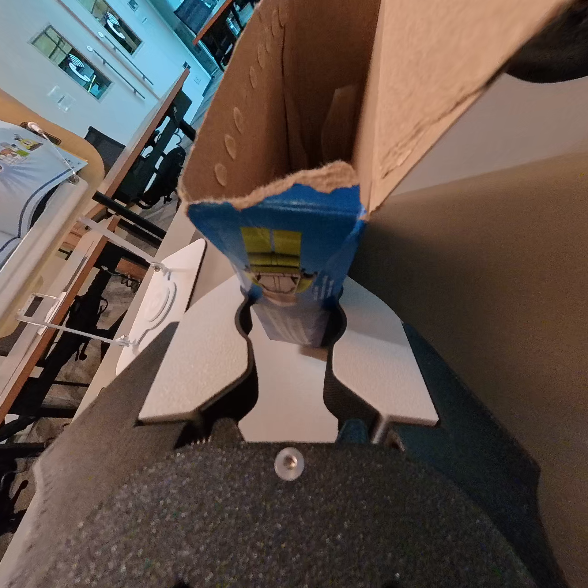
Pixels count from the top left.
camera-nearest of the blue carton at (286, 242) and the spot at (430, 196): the blue carton at (286, 242)
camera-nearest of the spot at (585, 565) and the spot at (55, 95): the spot at (585, 565)
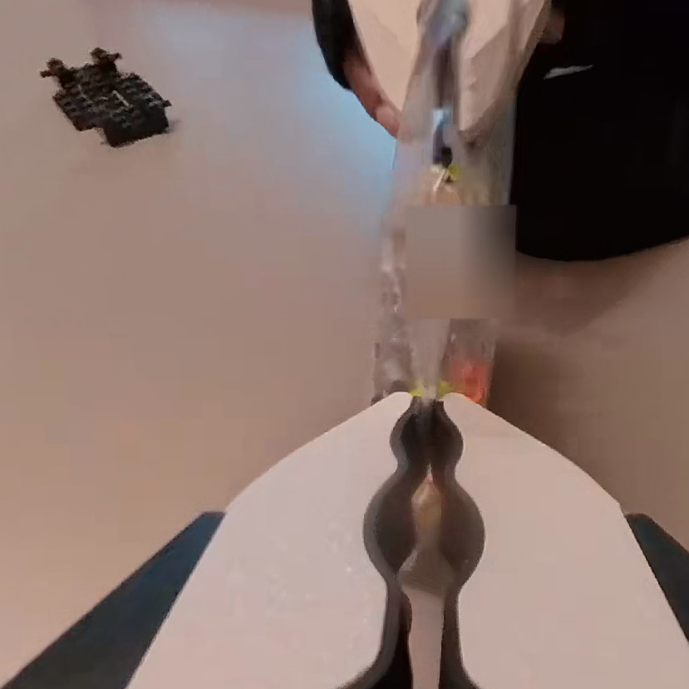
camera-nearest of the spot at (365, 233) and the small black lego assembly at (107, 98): the spot at (365, 233)
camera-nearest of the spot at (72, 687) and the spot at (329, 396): the spot at (72, 687)
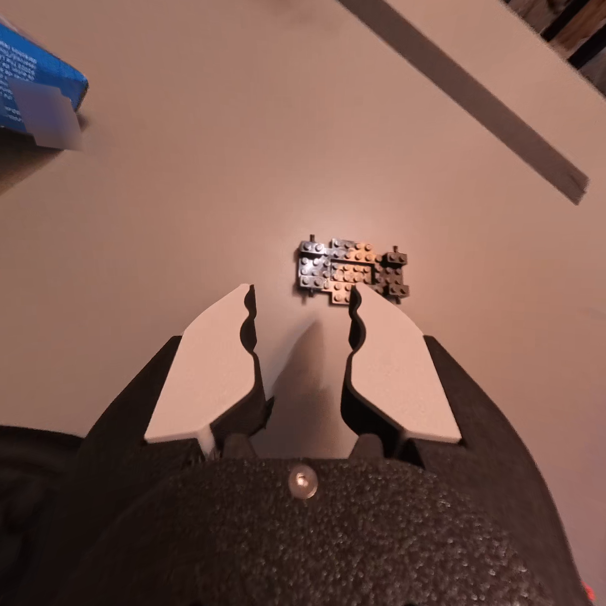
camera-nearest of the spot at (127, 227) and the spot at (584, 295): the spot at (127, 227)
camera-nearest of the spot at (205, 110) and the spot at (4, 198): the spot at (4, 198)
